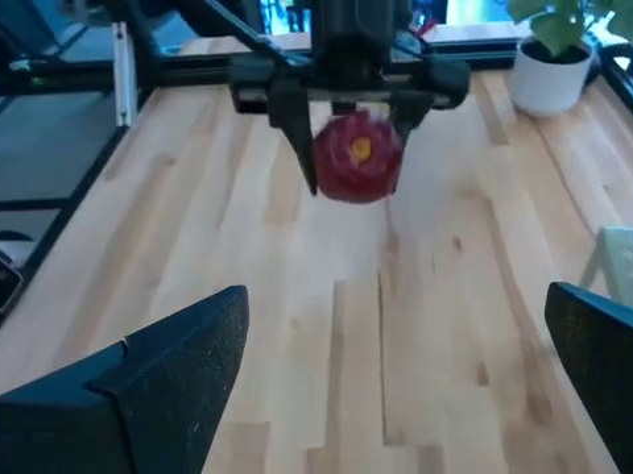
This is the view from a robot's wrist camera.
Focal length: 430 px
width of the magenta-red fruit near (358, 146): 0.06m
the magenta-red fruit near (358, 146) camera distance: 0.29m
